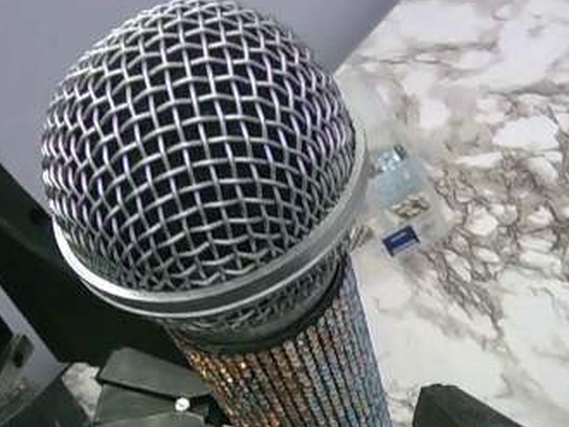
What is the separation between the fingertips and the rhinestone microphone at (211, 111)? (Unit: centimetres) I'd put it at 6.8 cm.
